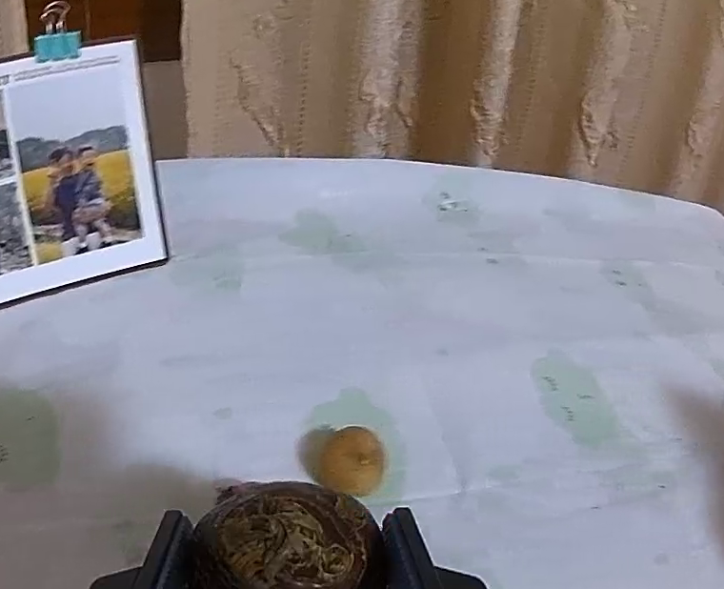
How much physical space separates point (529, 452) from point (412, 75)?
0.574m

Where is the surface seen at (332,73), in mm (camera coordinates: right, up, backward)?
(-26, 241, -610)

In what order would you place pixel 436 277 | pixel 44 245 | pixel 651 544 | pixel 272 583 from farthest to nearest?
1. pixel 436 277
2. pixel 44 245
3. pixel 651 544
4. pixel 272 583

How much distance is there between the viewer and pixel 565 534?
0.715 ft

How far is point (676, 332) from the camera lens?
14.24 inches

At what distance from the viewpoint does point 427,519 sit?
0.218 meters

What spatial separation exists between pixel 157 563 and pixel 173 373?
0.188 meters

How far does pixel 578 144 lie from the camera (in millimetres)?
703

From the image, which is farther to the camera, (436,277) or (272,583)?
(436,277)

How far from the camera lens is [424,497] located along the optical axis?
0.747ft

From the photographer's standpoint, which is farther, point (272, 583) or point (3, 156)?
point (3, 156)

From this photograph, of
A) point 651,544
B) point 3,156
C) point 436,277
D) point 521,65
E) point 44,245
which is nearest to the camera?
point 651,544

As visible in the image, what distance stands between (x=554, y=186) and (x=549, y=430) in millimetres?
301

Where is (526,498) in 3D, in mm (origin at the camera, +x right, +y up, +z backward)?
(72, -84, -232)

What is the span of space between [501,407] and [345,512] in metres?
0.184

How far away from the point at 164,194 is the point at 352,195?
0.461ft

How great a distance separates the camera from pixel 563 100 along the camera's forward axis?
701 mm

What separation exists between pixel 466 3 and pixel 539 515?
22.60 inches

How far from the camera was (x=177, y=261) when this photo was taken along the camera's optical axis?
0.353m

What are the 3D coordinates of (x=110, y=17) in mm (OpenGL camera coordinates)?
(-278, 335, -589)

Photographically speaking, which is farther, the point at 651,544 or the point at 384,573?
the point at 651,544

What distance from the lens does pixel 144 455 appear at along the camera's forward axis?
8.85 inches

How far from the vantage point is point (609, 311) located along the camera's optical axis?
1.214 feet
